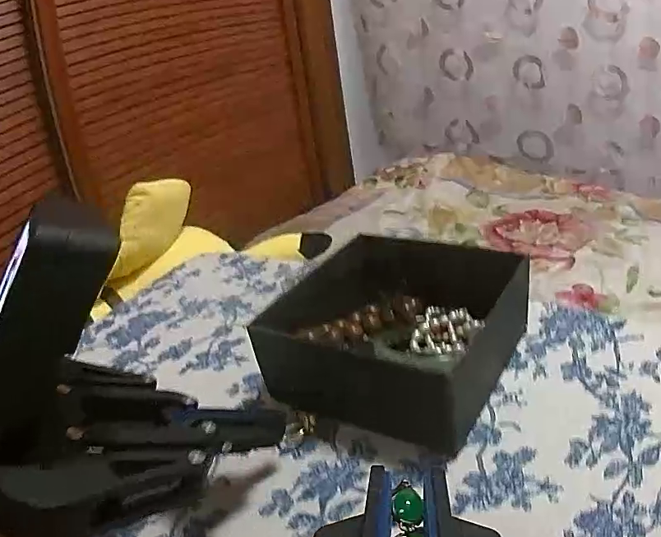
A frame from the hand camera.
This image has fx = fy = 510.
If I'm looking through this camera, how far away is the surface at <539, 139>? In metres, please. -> 1.965 m.
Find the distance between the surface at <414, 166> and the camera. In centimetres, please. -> 145.9 cm.
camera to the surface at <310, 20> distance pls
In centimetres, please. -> 136.8 cm.
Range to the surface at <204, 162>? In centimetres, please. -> 115.5 cm.
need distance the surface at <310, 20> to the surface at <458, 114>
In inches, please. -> 38.8 in.
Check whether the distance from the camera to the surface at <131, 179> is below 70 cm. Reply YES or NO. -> NO.
